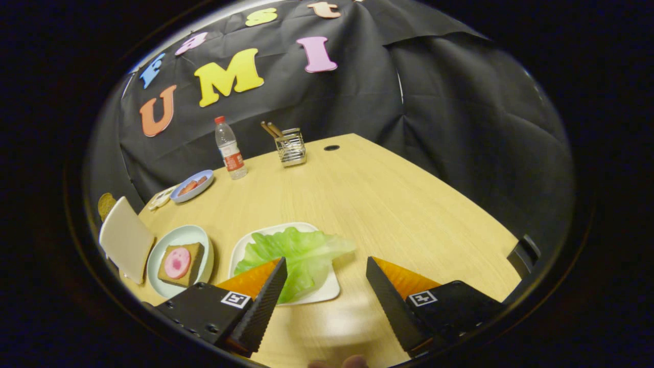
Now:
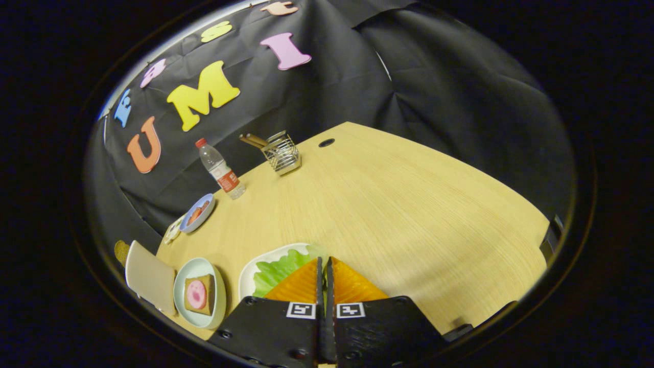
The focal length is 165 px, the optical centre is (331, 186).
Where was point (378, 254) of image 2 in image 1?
[367, 239]
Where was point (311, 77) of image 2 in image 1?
[331, 85]
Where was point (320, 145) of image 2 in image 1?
[325, 148]
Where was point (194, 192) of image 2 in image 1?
[191, 166]
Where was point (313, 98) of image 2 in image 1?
[328, 105]
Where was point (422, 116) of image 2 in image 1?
[422, 141]
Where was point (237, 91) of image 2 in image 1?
[261, 81]
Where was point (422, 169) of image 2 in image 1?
[411, 183]
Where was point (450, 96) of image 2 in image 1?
[452, 128]
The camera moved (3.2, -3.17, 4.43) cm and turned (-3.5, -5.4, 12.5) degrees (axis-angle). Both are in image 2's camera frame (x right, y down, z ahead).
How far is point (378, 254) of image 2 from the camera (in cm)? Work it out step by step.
In image 1: (367, 239)
Lens distortion: too large to triangulate
Depth ~ 16.6 cm
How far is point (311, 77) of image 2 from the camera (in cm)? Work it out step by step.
In image 1: (331, 85)
Lens distortion: too large to triangulate
Depth ~ 62.3 cm
